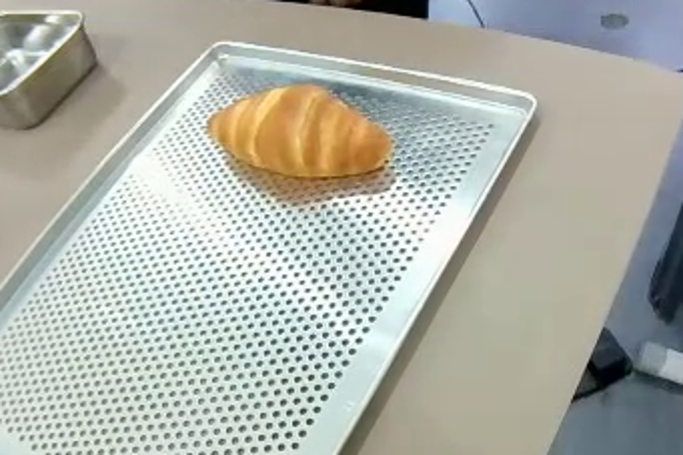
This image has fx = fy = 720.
Query: Looking at the bread @ (301, 131), how wide is it? I need it in inches. Return JSON.
Result: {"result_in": 2.7}
Query: how far is it the tray @ (203, 373) to the bread @ (301, 131)
I need it in inches. Return JSON.
Result: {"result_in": 6.9}
